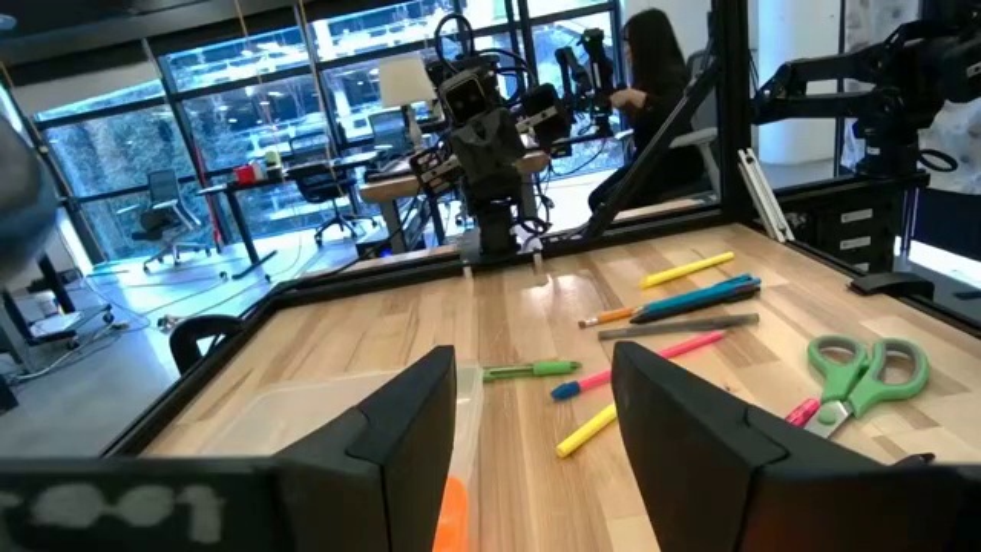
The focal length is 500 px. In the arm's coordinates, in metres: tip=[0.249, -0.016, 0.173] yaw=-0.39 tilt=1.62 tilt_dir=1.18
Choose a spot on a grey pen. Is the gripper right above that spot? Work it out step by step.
Grey pen: at (716, 322)
Where the gripper would land: below the picture
Offset right in the picture: about 0.175 m
Offset up in the picture: about 0.348 m
Picture right, in the arm's axes = (cos(yaw), sin(yaw)) = (cos(-0.39), sin(-0.39)) = (0.925, -0.380)
Picture up, in the arm's axes = (-sin(yaw), cos(yaw)) = (0.380, 0.925)
Move = offset right * picture right + offset up * picture up = 0.175 * (0.925, -0.380) + 0.348 * (0.380, 0.925) = (0.294, 0.255) m
Goal = tip + move = (0.249, -0.016) + (0.294, 0.255) = (0.543, 0.239) m
Length of the move = sqrt(0.294^2 + 0.255^2) = 0.389 m
Lined up (within 0.02 m)? 0.389 >= 0.02, so no
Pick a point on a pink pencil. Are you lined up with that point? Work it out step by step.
Pink pencil: at (574, 388)
Where the gripper would land: below the picture
Offset right in the picture: about 0.024 m
Offset up in the picture: about 0.276 m
Picture right, in the arm's axes = (cos(yaw), sin(yaw)) = (cos(-0.39), sin(-0.39)) = (0.925, -0.380)
Picture up, in the arm's axes = (-sin(yaw), cos(yaw)) = (0.380, 0.925)
Move = offset right * picture right + offset up * picture up = 0.024 * (0.925, -0.380) + 0.276 * (0.380, 0.925) = (0.127, 0.246) m
Goal = tip + move = (0.249, -0.016) + (0.127, 0.246) = (0.376, 0.230) m
Length of the move = sqrt(0.127^2 + 0.246^2) = 0.277 m
Lined up (within 0.02 m)? 0.277 >= 0.02, so no
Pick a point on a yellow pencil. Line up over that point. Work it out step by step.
Yellow pencil: at (601, 420)
Where the gripper would land: below the picture
Offset right in the picture: about 0.038 m
Offset up in the picture: about 0.228 m
Picture right, in the arm's axes = (cos(yaw), sin(yaw)) = (cos(-0.39), sin(-0.39)) = (0.925, -0.380)
Picture up, in the arm's axes = (-sin(yaw), cos(yaw)) = (0.380, 0.925)
Move = offset right * picture right + offset up * picture up = 0.038 * (0.925, -0.380) + 0.228 * (0.380, 0.925) = (0.122, 0.196) m
Goal = tip + move = (0.249, -0.016) + (0.122, 0.196) = (0.371, 0.180) m
Length of the move = sqrt(0.122^2 + 0.196^2) = 0.231 m
Lined up to begin with (within 0.02 m)? 0.231 >= 0.02, so no
